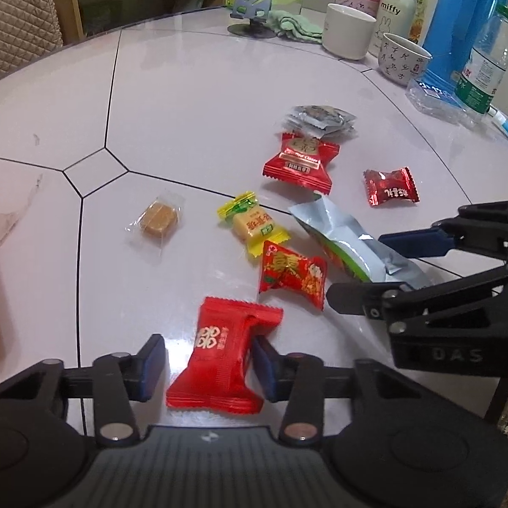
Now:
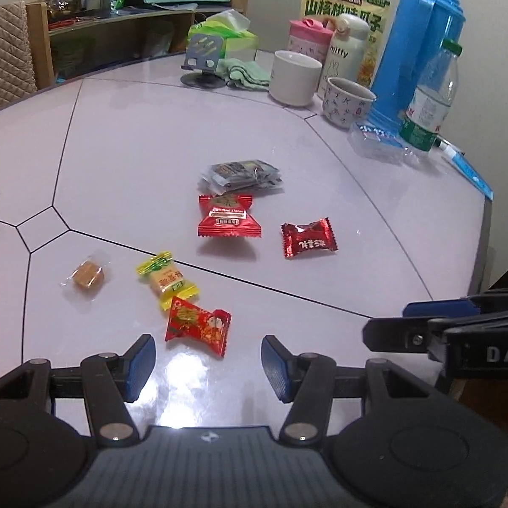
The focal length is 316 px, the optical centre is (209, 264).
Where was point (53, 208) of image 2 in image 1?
[106, 150]
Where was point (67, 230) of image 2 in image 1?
[126, 171]
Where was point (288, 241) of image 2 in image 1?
[372, 189]
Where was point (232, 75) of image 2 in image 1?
[284, 26]
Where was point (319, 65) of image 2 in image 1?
[373, 19]
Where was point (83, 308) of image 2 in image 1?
[153, 258]
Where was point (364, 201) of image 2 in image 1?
[432, 156]
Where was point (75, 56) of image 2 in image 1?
[103, 18]
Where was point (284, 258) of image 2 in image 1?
[369, 206]
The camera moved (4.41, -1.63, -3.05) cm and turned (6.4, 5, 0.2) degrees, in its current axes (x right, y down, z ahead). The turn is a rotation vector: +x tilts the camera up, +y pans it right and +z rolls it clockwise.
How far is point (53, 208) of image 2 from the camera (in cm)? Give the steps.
Same point in image 1: (106, 150)
Lens distortion: too large to triangulate
Depth: about 29.6 cm
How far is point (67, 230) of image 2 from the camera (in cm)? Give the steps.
Same point in image 1: (126, 171)
Lens distortion: too large to triangulate
Depth: about 28.0 cm
